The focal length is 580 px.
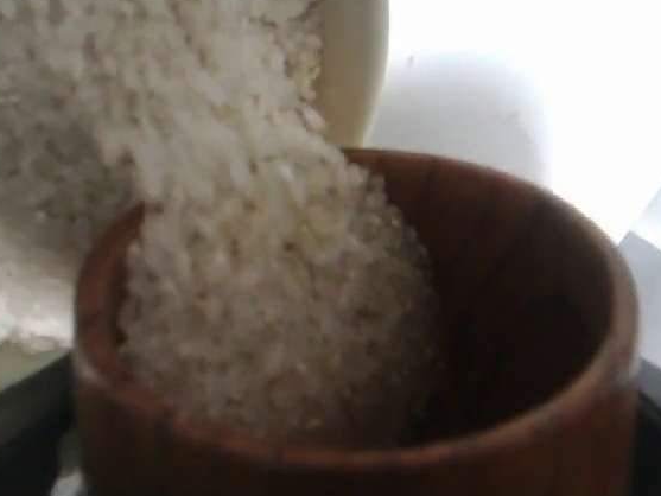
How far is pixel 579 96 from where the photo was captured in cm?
27.8

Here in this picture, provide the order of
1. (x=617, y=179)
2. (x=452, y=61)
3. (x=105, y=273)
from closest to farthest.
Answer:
(x=105, y=273) → (x=452, y=61) → (x=617, y=179)

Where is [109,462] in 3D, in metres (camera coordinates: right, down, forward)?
(-0.026, 0.025, 0.071)

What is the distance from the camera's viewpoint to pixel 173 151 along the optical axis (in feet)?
0.315

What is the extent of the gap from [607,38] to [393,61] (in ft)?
0.433

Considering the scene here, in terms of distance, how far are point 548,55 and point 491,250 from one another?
0.168 metres

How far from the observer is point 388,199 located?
0.385 feet

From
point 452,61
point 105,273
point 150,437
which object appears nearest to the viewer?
point 150,437

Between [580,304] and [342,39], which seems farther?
[342,39]

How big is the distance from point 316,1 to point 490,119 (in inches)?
5.97

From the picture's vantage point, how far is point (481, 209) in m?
0.110

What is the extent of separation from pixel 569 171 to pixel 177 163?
27.1 cm

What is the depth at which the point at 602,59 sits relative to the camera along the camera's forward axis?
0.271m

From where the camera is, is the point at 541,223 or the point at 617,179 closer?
the point at 541,223

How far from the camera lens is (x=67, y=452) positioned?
8.4 cm

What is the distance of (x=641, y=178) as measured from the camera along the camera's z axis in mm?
386

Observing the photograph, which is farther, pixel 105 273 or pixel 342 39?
pixel 342 39

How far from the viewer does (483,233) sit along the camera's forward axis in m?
0.111

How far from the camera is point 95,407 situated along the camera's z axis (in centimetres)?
7.1

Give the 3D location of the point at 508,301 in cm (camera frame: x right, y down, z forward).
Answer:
(3.3, 1.0, 10.9)

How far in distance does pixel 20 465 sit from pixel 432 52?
0.572 ft

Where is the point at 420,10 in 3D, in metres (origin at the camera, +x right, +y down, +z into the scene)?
(0.029, -0.078, 0.187)
